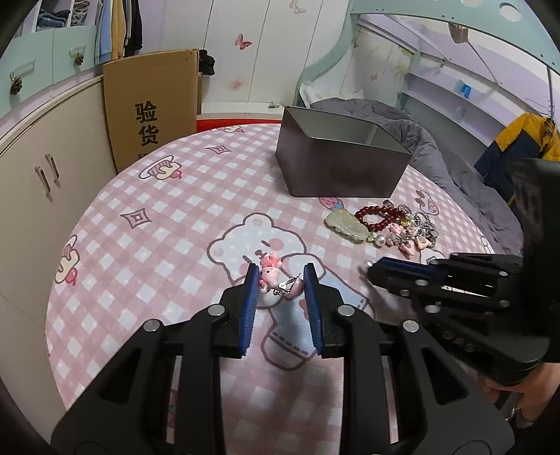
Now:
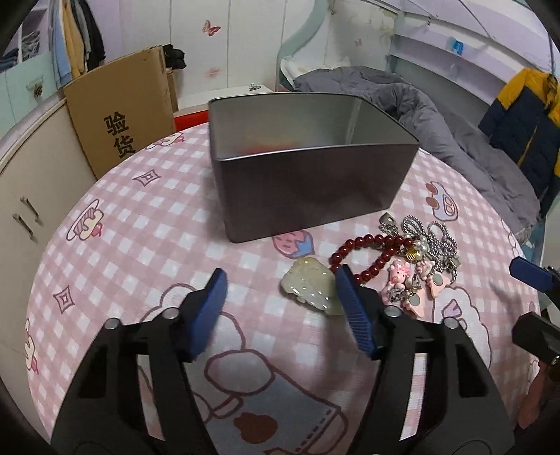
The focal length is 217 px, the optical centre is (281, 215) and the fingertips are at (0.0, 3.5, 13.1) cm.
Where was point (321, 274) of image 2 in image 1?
[350, 217]
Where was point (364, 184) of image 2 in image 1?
[374, 180]
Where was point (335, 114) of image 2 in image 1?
[358, 133]
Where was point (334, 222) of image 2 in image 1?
[355, 197]
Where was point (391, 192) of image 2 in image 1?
[391, 188]
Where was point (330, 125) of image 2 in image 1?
[353, 140]
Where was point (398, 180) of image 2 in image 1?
[395, 181]
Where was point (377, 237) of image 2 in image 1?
[382, 208]
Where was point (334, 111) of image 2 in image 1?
[357, 132]
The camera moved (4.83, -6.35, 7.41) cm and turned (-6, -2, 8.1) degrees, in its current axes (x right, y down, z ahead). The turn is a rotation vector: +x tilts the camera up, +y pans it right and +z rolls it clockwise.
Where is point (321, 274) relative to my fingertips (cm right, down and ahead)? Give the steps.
In image 1: (350, 217)
Lens distortion: small
Corrected for the turn = (350, 217) rotated by (6, 2, -8.1) degrees = (357, 184)
Disparity in y = 184 - 274 = -90 px
Pixels from centre = 184 - 215 = -31 px
Depth = (focal length * move down - pixels from centre * move ahead) / disparity = (217 * (-6.35) - (-31) * 7.41) / (-90) = (-1377.95 - (-229.71)) / (-90) = -1148.24 / (-90) = 12.8 cm
Right of the camera = (x - centre x) * depth / focal length = (321 - 281) * 12.8 / 217 = 2.4 cm
Down from the camera = (y - centre y) * depth / focal length = (274 - 215) * 12.8 / 217 = 3.5 cm
Offset = (right, down, depth) - fingertips = (2.4, 3.5, 12.8) - (0.0, 3.5, 13.1) = (2.4, 0.0, -0.3) cm
Would closing now pinch that exact spot? maybe
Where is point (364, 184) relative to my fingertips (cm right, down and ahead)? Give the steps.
In image 1: (374, 180)
Lens distortion: too large to triangulate
Estimated depth: about 13.9 cm
Right of the camera: about 5.6 cm
Down from the camera: about -2.1 cm
Offset = (right, down, depth) - fingertips = (5.6, -2.1, 13.9) - (0.0, 3.5, 13.1) = (5.6, -5.6, 0.8) cm
Would closing now pinch that exact spot? no
